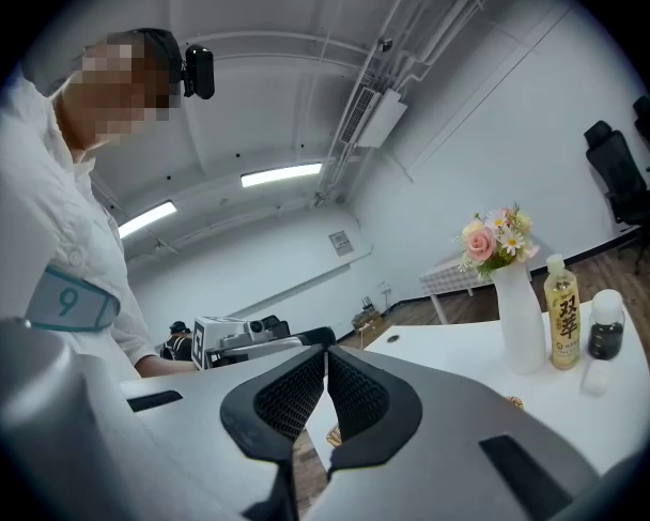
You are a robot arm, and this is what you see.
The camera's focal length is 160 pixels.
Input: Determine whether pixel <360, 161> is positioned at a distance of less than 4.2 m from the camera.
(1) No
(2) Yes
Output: (2) Yes
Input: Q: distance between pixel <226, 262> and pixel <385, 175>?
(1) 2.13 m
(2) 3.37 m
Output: (2) 3.37 m
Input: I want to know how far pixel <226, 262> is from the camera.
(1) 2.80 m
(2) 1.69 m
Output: (1) 2.80 m
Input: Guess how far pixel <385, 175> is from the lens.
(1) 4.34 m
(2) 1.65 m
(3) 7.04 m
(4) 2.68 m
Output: (4) 2.68 m
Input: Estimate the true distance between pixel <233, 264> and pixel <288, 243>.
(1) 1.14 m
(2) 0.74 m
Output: (1) 1.14 m
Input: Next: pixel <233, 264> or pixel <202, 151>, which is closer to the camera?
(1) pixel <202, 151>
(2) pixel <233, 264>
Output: (1) pixel <202, 151>
